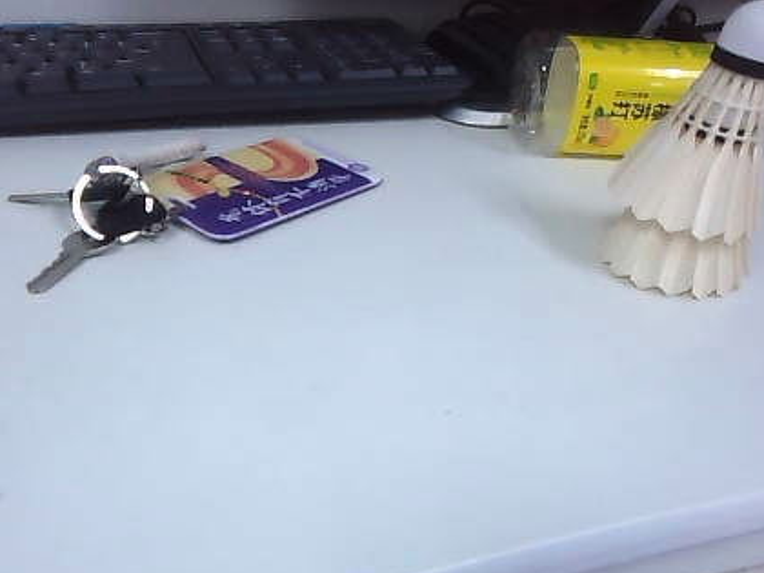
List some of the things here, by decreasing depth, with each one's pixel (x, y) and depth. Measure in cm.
1. purple card: [250, 190]; 39.2 cm
2. metal key: [79, 246]; 34.2 cm

